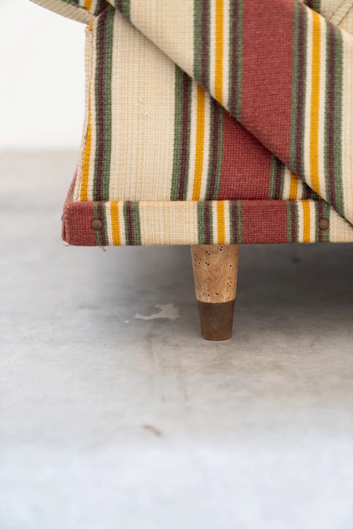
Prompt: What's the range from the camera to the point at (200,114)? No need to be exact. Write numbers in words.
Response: ninety-eight centimetres

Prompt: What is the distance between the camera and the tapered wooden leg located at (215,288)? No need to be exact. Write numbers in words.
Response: one hundred seven centimetres

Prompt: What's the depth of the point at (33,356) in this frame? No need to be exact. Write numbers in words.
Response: one hundred seven centimetres

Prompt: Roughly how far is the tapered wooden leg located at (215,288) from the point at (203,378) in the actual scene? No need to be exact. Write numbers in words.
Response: fourteen centimetres

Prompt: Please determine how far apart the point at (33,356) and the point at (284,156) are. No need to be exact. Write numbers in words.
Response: forty centimetres

